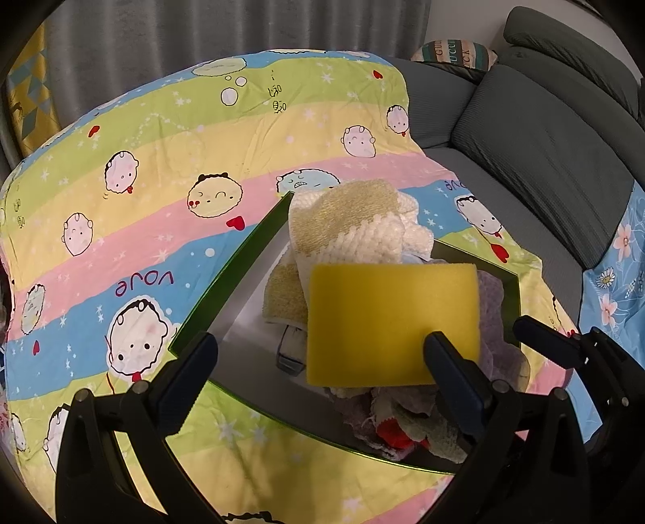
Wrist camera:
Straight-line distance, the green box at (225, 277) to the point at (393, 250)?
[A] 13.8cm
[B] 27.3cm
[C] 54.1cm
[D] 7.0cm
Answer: [A] 13.8cm
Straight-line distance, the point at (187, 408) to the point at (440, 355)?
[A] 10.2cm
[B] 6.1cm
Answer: [A] 10.2cm
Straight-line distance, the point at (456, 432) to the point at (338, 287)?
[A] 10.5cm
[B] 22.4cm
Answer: [A] 10.5cm
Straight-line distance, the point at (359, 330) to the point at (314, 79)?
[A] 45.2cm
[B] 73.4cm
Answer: [A] 45.2cm
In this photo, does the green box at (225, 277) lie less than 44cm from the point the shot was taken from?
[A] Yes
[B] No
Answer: [A] Yes
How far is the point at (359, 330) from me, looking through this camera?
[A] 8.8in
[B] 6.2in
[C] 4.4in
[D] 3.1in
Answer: [C] 4.4in
